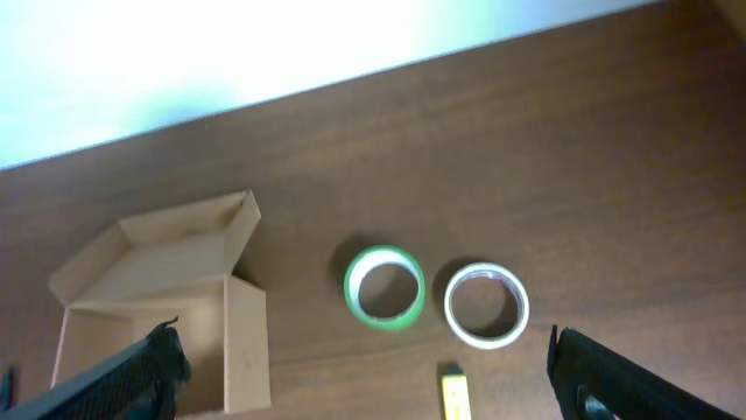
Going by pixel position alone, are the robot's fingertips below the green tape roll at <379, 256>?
yes
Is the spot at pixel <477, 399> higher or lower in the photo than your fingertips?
lower
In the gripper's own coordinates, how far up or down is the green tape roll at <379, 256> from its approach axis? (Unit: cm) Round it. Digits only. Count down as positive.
17
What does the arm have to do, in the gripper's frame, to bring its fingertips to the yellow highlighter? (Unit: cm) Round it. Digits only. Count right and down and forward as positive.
9, 27, 21
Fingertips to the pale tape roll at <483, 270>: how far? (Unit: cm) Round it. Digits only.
37
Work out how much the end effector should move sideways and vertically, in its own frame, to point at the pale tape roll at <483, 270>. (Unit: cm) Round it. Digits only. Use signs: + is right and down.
13, 17
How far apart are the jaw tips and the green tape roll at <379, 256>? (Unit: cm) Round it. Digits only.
35
